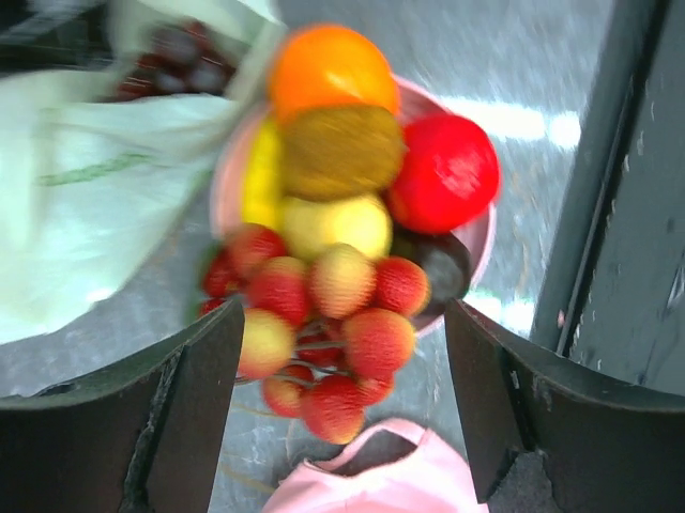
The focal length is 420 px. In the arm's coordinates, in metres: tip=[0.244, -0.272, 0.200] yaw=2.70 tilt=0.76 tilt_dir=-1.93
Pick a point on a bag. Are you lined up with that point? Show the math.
Bag: at (431, 481)
Where the gripper would land, going straight down: (356, 277)
Error right in the picture: about 0.053 m
Error up in the picture: about -0.178 m
Picture right, in the arm's axes = (cos(yaw), sin(yaw)) = (cos(2.70), sin(2.70)) = (-0.904, 0.427)
Picture up, in the arm's axes = (-sin(yaw), cos(yaw)) = (-0.427, -0.904)
Move = error right * picture right + error up * picture up = 0.053 * (-0.904, 0.427) + (-0.178) * (-0.427, -0.904) = (0.028, 0.184) m
New position = tip + move = (0.244, -0.272) + (0.028, 0.184) = (0.272, -0.088) m
Distance to move = sqrt(0.028^2 + 0.184^2) = 0.186 m
Lined up (within 0.02 m)? 0.186 >= 0.02, so no
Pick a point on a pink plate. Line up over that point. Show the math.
Pink plate: at (476, 235)
Where the gripper would land, going straight down: (356, 277)
Error right in the picture: about 0.082 m
Error up in the picture: about 0.014 m
Picture right, in the arm's axes = (cos(yaw), sin(yaw)) = (cos(2.70), sin(2.70)) = (-0.904, 0.427)
Picture up, in the arm's axes = (-sin(yaw), cos(yaw)) = (-0.427, -0.904)
Move = error right * picture right + error up * picture up = 0.082 * (-0.904, 0.427) + 0.014 * (-0.427, -0.904) = (-0.080, 0.022) m
New position = tip + move = (0.244, -0.272) + (-0.080, 0.022) = (0.164, -0.250) m
Distance to move = sqrt((-0.080)^2 + 0.022^2) = 0.083 m
Lined up before the move (within 0.02 m)? 0.083 >= 0.02, so no
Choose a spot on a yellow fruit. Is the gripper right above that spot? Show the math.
Yellow fruit: at (358, 221)
Where the gripper would land, going straight down: (356, 277)
Error right in the picture: about -0.002 m
Error up in the picture: about 0.027 m
Picture right, in the arm's axes = (cos(yaw), sin(yaw)) = (cos(2.70), sin(2.70)) = (-0.904, 0.427)
Picture up, in the arm's axes = (-sin(yaw), cos(yaw)) = (-0.427, -0.904)
Move = error right * picture right + error up * picture up = -0.002 * (-0.904, 0.427) + 0.027 * (-0.427, -0.904) = (-0.010, -0.025) m
New position = tip + move = (0.244, -0.272) + (-0.010, -0.025) = (0.234, -0.297) m
Distance to move = sqrt((-0.010)^2 + (-0.025)^2) = 0.027 m
Lined up (within 0.02 m)? 0.027 >= 0.02, so no
